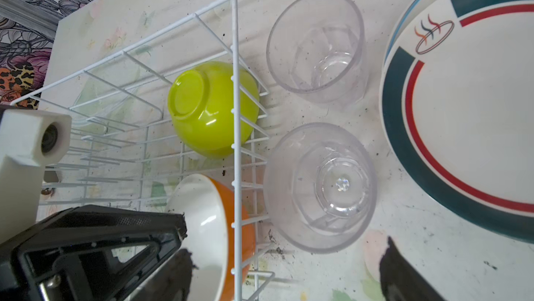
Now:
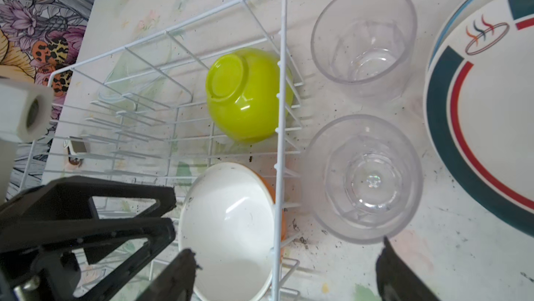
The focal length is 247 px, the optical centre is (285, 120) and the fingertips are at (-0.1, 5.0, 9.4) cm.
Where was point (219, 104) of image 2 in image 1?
[183, 122]
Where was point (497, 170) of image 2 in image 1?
[451, 165]
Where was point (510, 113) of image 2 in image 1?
[461, 107]
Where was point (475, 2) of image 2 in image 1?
[422, 2]
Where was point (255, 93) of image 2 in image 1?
[219, 107]
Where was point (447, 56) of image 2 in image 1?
[399, 56]
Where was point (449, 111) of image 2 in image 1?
[404, 110]
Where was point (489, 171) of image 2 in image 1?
[444, 166]
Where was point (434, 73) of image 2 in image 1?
[387, 74]
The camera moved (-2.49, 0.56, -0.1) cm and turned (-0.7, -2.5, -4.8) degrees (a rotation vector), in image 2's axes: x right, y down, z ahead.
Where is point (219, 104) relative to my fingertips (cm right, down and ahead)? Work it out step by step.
In image 1: (183, 122)
Lens distortion: small
Corrected for the turn = (183, 122) rotated by (0.7, 2.5, 4.8) degrees = (196, 111)
Disparity in x = 196 - 219 = -23 px
Pixels from centre = 196 - 285 = -89 px
Depth = (focal length * move right - pixels from centre * move ahead) / disparity = (247 * (-2.49) - (-89) * (-0.1)) / (-23) = (-615.03 - 8.9) / (-23) = -623.93 / (-23) = 27.1 cm
Right of the camera: about -7.2 cm
Down from the camera: about -1.6 cm
Offset = (right, down, depth) - fingertips = (-7.2, -1.6, 27.1) - (-0.1, 5.0, 9.4) = (-7.1, -6.6, 17.7) cm
Between the fingers? no
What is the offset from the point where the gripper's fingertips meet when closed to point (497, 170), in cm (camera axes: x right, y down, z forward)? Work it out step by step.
In image 1: (451, 165)
Lens distortion: small
Corrected for the turn = (451, 165) rotated by (0.7, 2.5, 4.8) degrees = (462, 178)
Disparity in x = 462 - 497 = -35 px
Pixels from centre = 462 - 285 = 177 px
Depth = (focal length * move right - pixels from centre * move ahead) / disparity = (247 * (-2.49) - 177 * (-0.1)) / (-35) = (-615.03 - (-17.7)) / (-35) = -597.33 / (-35) = 17.1 cm
Right of the camera: about 14.7 cm
Down from the camera: about 3.2 cm
Offset = (right, down, depth) - fingertips = (14.7, 3.2, 17.1) - (-0.1, 5.0, 9.4) = (14.8, -1.8, 7.7) cm
Between the fingers? no
